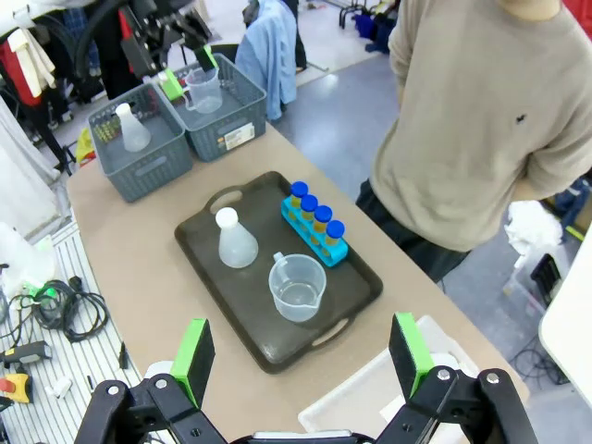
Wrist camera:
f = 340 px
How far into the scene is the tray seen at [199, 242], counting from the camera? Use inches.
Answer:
28.6 in
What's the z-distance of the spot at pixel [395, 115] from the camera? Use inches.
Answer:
91.1 in
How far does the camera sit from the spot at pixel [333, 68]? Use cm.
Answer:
262.7 cm
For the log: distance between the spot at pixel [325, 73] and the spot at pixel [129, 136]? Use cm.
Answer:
215.0 cm
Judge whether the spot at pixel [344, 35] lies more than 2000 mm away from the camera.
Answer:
yep
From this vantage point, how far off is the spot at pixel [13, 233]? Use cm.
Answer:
67.7 cm
